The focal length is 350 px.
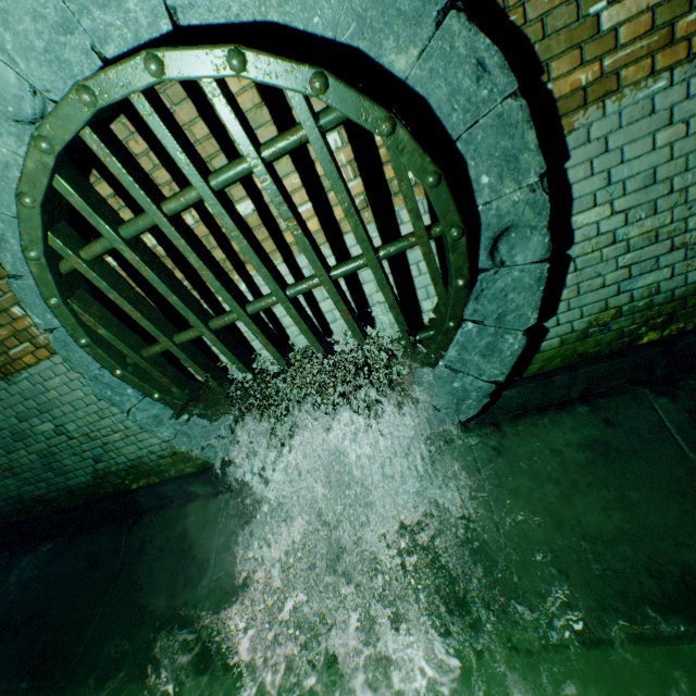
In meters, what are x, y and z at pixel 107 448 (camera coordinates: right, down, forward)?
(-2.49, 1.04, 3.59)

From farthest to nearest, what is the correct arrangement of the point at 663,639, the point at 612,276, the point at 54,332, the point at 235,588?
1. the point at 235,588
2. the point at 54,332
3. the point at 612,276
4. the point at 663,639

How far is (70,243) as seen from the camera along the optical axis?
192cm

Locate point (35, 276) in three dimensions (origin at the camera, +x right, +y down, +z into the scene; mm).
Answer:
(-1749, -399, 1947)

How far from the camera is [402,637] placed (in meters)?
2.17

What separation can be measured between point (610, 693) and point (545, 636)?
1.03 feet

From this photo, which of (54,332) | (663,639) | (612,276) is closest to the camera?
(663,639)

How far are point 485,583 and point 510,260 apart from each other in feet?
6.60

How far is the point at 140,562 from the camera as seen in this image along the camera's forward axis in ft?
11.5

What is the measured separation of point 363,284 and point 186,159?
4.23 ft

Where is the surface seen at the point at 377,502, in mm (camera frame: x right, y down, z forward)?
(246, 1275, 2863)

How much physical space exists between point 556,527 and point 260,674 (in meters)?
2.26

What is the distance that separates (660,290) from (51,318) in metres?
4.21

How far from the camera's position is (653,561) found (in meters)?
1.95

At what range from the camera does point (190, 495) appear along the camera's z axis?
3695 millimetres

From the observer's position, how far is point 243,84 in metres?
1.86

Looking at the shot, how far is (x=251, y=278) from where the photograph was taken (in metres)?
2.51

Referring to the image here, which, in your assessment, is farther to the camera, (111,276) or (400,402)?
(400,402)

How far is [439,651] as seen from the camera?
204 centimetres

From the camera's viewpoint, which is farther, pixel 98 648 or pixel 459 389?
pixel 98 648

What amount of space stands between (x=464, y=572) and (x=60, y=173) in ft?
10.6

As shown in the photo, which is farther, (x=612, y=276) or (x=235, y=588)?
(x=235, y=588)

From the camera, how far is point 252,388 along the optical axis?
286cm
